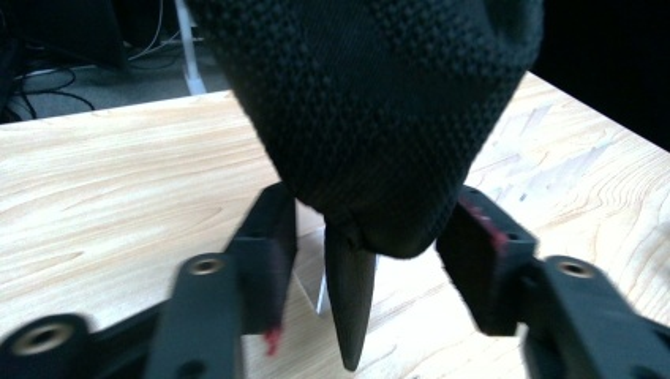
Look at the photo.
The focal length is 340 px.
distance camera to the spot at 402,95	52 mm
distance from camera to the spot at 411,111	53 mm
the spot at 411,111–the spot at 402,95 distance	3 mm
